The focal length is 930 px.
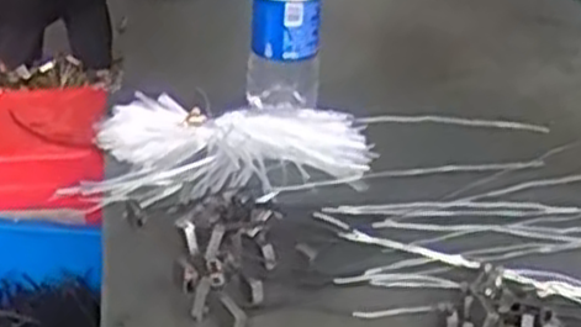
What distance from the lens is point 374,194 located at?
48.19 inches

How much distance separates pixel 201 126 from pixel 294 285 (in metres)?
0.347

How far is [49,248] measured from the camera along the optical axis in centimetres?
148.6

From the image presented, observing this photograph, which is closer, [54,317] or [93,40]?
[54,317]

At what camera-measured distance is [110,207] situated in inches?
44.40

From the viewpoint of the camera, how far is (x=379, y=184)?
124.0 cm

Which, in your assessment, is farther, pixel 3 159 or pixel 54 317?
pixel 3 159

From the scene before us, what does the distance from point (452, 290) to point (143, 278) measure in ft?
1.050

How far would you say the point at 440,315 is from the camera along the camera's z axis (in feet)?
3.057

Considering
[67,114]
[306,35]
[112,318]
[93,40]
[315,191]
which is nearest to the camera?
[112,318]

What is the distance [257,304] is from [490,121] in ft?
2.361

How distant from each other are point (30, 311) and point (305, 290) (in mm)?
573

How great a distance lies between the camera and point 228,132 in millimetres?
1269

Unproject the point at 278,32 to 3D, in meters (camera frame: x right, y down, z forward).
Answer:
(-0.018, -0.189, 1.343)

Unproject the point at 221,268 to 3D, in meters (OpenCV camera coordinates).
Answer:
(-0.073, 0.110, 0.980)

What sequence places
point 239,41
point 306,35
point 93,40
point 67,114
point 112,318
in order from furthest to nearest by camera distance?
point 93,40, point 239,41, point 67,114, point 306,35, point 112,318

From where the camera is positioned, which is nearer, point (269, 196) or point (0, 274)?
point (269, 196)

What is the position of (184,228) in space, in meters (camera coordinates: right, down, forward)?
(-0.118, 0.073, 1.036)

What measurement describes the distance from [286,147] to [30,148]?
0.567m

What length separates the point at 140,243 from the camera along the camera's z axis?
1077 millimetres

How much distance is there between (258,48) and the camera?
1.368 meters

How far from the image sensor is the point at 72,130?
5.345 feet

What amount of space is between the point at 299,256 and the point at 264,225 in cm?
7.3
